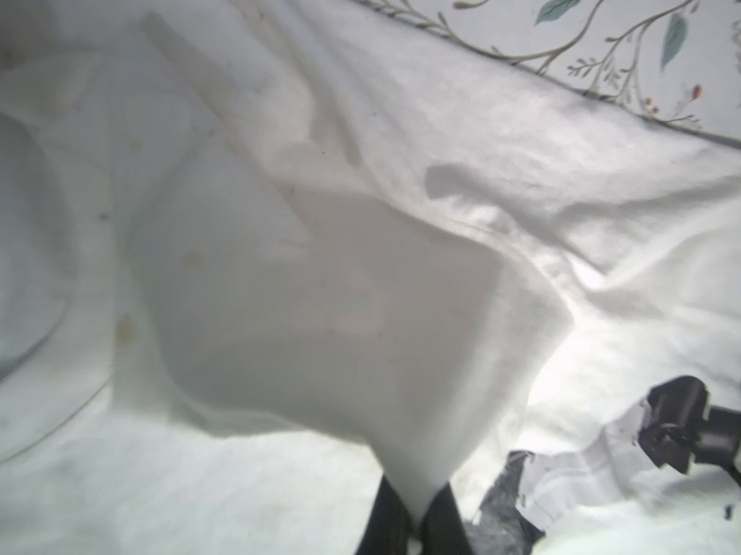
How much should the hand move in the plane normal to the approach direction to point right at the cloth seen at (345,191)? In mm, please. The sideways and vertical offset from the gripper's axis to the cloth seen at (345,191) is 27mm left and 58mm up.
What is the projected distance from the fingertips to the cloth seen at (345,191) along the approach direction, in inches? Moving straight along its axis, the tool tip reaches the level of the cloth seen at (345,191) after 2.9in.
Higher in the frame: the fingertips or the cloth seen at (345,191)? In the frame, the cloth seen at (345,191) appears higher than the fingertips.
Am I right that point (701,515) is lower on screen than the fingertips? Yes.
